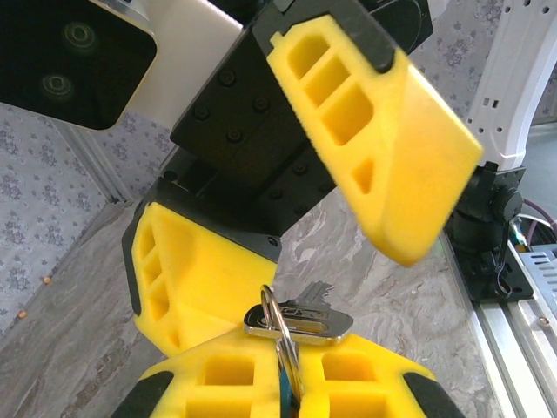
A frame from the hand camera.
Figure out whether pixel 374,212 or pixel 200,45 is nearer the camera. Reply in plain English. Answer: Measured from the camera, the closer of pixel 200,45 and pixel 374,212 is pixel 374,212.
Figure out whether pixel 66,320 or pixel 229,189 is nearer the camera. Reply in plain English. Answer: Measured from the camera, the closer of pixel 229,189 and pixel 66,320 is pixel 229,189.
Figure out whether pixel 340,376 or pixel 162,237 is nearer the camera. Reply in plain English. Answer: Measured from the camera, the closer of pixel 162,237 and pixel 340,376 is pixel 340,376.
